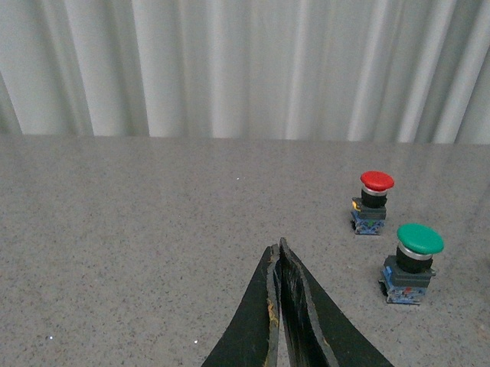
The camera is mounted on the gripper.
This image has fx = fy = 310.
Find the true width of the red button. No need to be exact.
The span of the red button from edge to edge is 0.04 meters.

